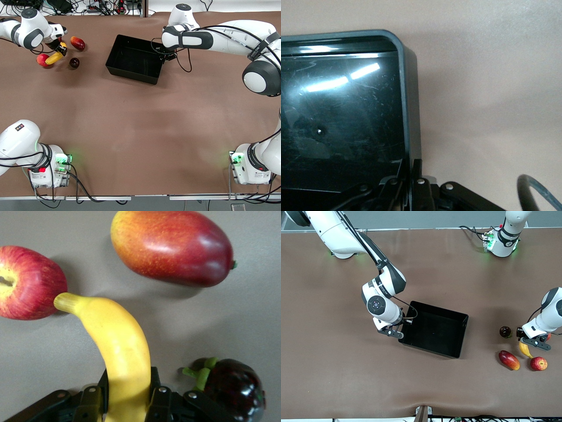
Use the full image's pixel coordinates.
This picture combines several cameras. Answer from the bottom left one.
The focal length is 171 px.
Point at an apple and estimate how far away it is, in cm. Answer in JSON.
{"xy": [26, 284], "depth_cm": 14.5}
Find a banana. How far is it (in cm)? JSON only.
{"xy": [118, 343], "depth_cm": 12.8}
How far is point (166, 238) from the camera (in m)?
0.14
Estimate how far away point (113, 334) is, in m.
0.13
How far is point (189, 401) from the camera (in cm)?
10.5
